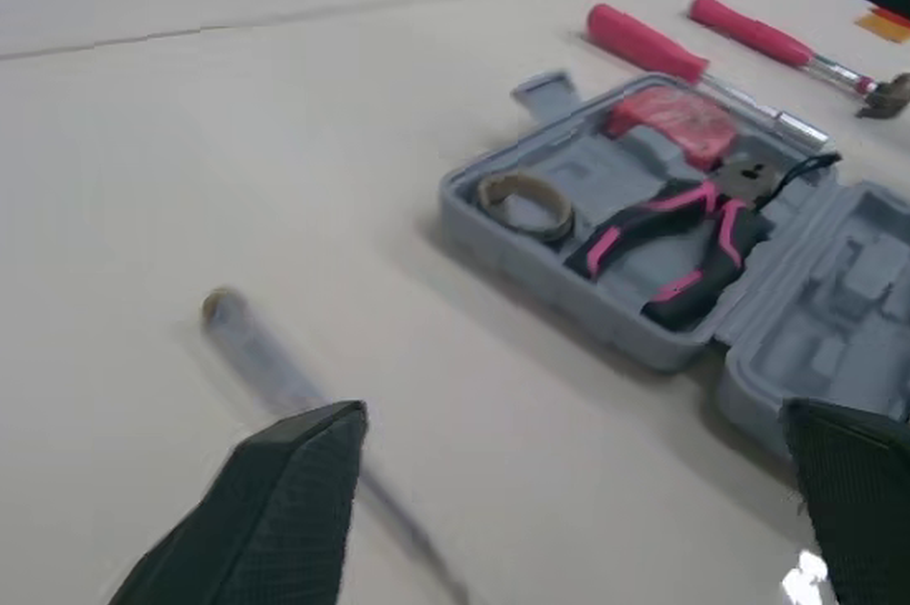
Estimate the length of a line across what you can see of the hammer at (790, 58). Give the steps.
Actual size ≈ 14.4 cm
Endpoints: (724, 34), (908, 103)
Apparent size = √((908 − 724)² + (103 − 34)²) = 197 px
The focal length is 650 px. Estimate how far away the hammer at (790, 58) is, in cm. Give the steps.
Distance = focal length × actual size ÷ apparent size = 650 × 14.4 ÷ 197 = 47.5 cm
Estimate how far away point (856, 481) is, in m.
0.081
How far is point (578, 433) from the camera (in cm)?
20.2
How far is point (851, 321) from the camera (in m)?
0.269
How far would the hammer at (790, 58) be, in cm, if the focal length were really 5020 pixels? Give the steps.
Distance = focal length × actual size ÷ apparent size = 5020 × 14.4 ÷ 197 = 366.9 cm
